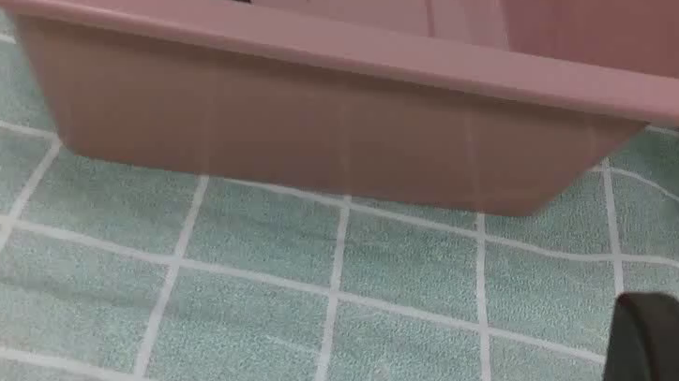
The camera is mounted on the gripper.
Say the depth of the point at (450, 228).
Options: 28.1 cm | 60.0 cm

28.1 cm

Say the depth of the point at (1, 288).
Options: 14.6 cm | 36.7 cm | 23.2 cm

23.2 cm

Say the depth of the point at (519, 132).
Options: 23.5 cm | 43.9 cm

23.5 cm

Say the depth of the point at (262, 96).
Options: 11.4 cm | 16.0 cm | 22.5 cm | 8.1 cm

22.5 cm

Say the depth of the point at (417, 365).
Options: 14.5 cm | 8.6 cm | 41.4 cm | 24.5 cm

24.5 cm

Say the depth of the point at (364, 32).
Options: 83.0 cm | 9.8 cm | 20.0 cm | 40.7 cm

20.0 cm

